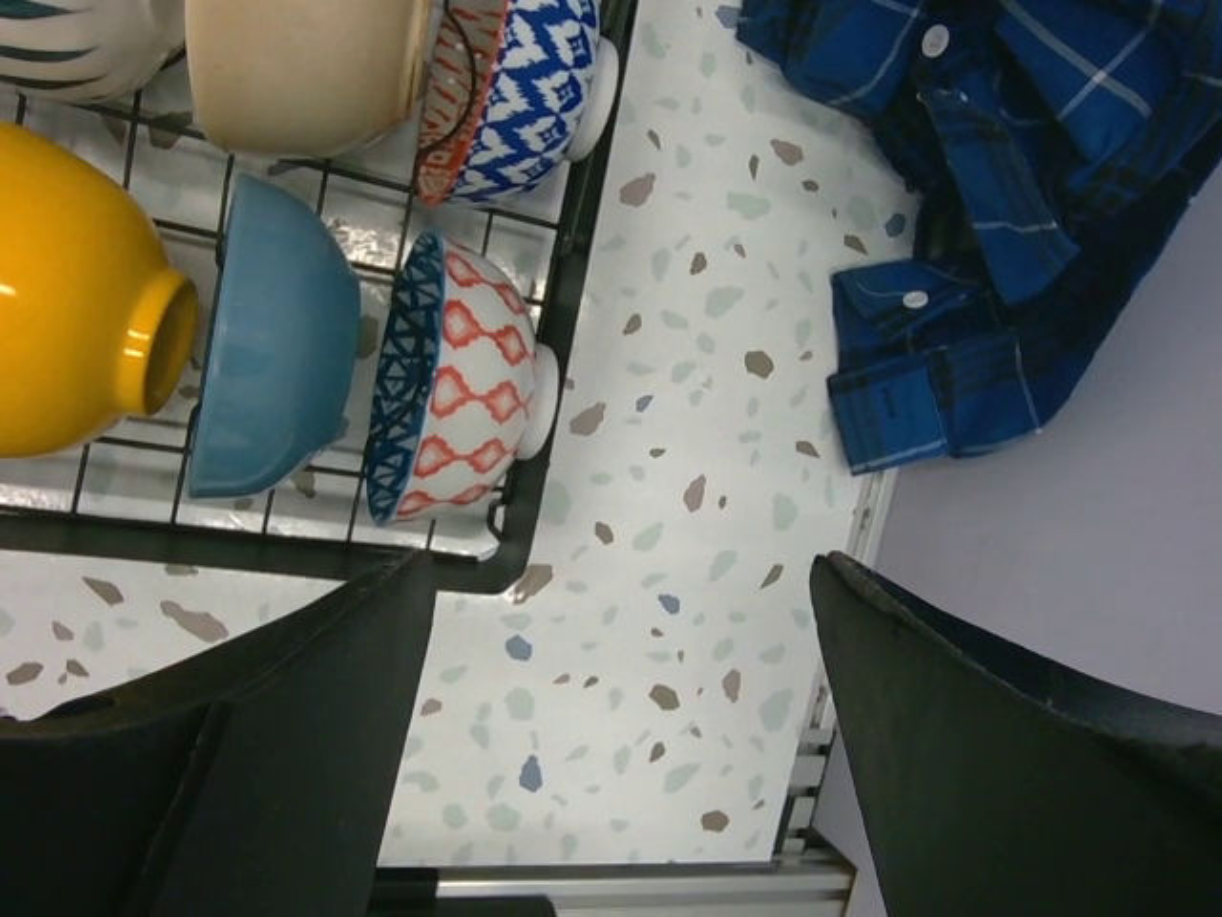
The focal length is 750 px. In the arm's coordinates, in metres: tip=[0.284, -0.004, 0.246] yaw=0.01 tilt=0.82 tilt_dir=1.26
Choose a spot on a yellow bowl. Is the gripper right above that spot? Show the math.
Yellow bowl: at (100, 314)
Going straight down, the gripper lands at: (501, 478)
Error right in the image ≈ -0.126 m
Error up in the image ≈ 0.056 m
Image right, in the arm's axes = (cos(yaw), sin(yaw)) = (cos(0.01), sin(0.01)) = (1.000, 0.010)
Image up, in the arm's axes = (-sin(yaw), cos(yaw)) = (-0.010, 1.000)
Move = error right × image right + error up × image up = -0.126 × (1.000, 0.010) + 0.056 × (-0.010, 1.000) = (-0.127, 0.055) m
New position = tip + move = (0.284, -0.004) + (-0.127, 0.055) = (0.157, 0.051) m
Length of the move = √((-0.127)² + 0.055²) = 0.138 m
Lined up (within 0.02 m)? 0.138 ≥ 0.02, so no
